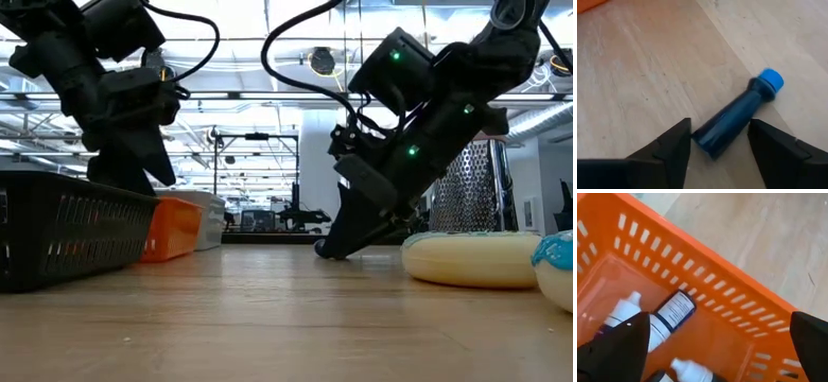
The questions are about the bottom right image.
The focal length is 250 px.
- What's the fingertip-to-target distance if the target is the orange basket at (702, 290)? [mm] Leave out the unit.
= 45
